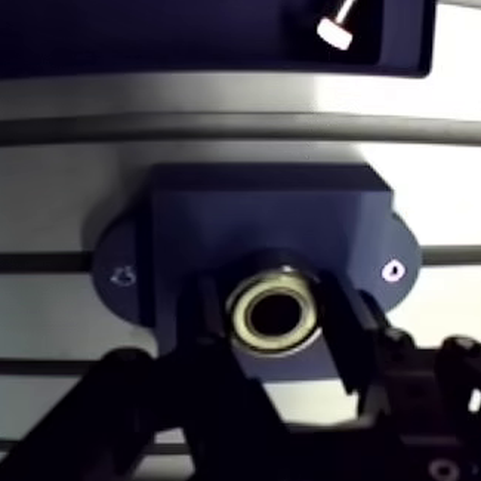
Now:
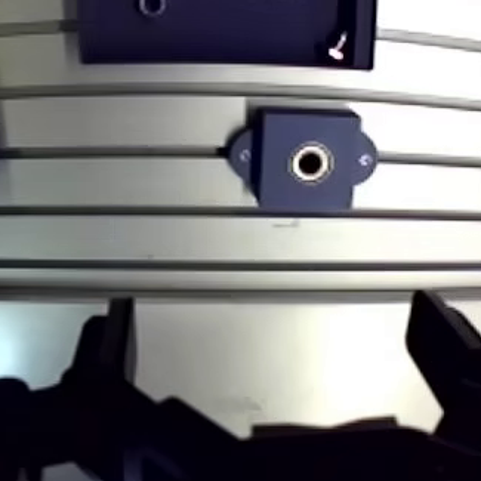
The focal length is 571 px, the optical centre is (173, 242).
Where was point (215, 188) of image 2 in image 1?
[72, 331]
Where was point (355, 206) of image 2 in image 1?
hidden
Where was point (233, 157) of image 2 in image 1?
[99, 275]
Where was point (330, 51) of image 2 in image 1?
[321, 27]
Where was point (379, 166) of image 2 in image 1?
[422, 275]
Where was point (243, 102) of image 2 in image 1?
[113, 157]
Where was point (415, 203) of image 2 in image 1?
[480, 333]
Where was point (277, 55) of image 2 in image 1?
[186, 42]
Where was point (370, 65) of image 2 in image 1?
[423, 64]
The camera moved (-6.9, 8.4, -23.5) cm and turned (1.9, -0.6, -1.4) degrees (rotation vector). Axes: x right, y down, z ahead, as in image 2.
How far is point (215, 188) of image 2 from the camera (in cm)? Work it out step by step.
Same point in image 1: (72, 331)
Lens distortion: small
With the camera's turn undone = (72, 331) rotated by (-1.9, 0.6, 1.4) degrees = (75, 348)
Parallax in y = 348 - 188 = 160 px
Pixels from centre = 348 - 242 = 106 px
Depth = (focal length * move down - pixels from centre * move ahead) / parallax = (571 * 8.4 - 106 * (-23.5)) / 160 = (4796.4 - (-2491)) / 160 = 7287.4 / 160 = 45.5 cm
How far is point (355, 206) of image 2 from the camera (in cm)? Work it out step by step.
Same point in image 1: hidden, so can't triangulate
Depth by eye: about 45.7 cm
